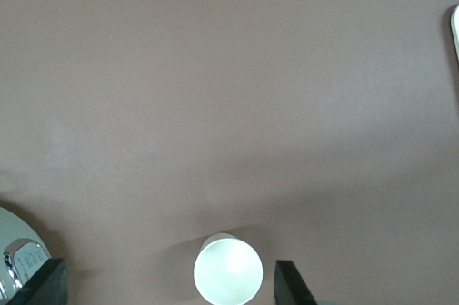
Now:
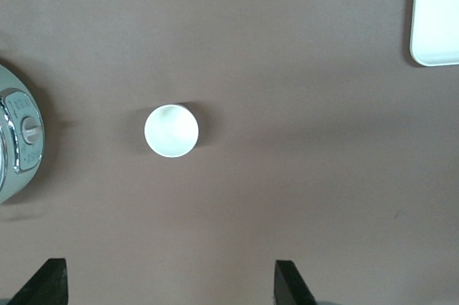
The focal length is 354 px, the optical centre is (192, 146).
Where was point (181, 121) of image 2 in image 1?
[237, 256]
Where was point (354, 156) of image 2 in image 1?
[444, 270]
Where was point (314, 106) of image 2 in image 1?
[384, 215]
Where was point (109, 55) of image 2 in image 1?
[136, 184]
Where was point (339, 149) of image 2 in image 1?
[424, 263]
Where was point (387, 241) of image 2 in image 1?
out of view
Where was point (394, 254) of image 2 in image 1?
out of view
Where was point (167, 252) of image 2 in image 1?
out of view
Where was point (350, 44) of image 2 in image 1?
[407, 140]
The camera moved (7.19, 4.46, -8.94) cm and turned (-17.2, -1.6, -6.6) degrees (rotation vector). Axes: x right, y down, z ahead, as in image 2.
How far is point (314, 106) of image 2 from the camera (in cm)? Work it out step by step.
Match in image 1: (384, 215)
Lens distortion: small
Corrected for the turn = (384, 215) rotated by (17.2, 1.6, 6.6) degrees = (390, 130)
Shift in x = 390 - 314 = 76 px
Pixels from centre = 390 - 192 = 198 px
Depth = (focal length × move right - pixels from centre × move ahead) / shift = (354 × 7.19 - 198 × (-8.94)) / 76 = (2545.26 - (-1770.12)) / 76 = 4315.38 / 76 = 56.8 cm
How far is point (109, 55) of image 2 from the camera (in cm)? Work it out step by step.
Match in image 1: (136, 184)
Lens distortion: small
Corrected for the turn = (136, 184) rotated by (17.2, 1.6, 6.6) degrees = (148, 71)
Shift in x = 148 - 109 = 39 px
Pixels from centre = 148 - 192 = -44 px
Depth = (focal length × move right - pixels from centre × move ahead) / shift = (354 × 7.19 - (-44) × (-8.94)) / 39 = (2545.26 - 393.36) / 39 = 2151.9 / 39 = 55.2 cm
